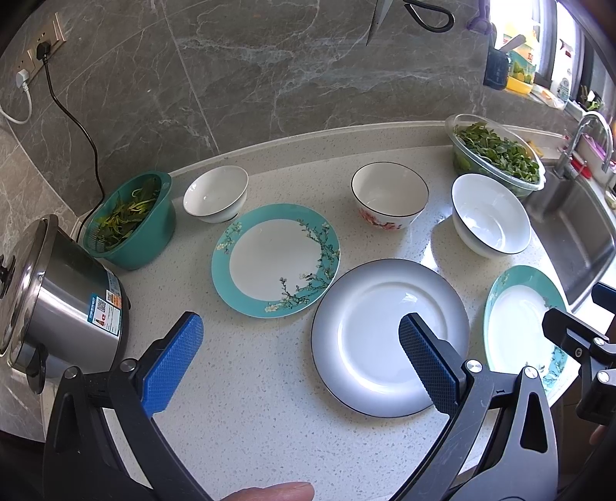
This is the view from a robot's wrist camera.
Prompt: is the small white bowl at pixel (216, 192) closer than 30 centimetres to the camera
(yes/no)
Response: no

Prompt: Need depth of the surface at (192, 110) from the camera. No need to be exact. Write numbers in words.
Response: thirty-four centimetres

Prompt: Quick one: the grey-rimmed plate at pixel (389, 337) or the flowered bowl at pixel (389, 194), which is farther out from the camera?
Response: the flowered bowl

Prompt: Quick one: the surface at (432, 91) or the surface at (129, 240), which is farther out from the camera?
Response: the surface at (432, 91)

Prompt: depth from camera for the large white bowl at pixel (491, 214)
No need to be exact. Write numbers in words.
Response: thirty-two centimetres

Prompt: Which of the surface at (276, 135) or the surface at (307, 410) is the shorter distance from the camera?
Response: the surface at (307, 410)

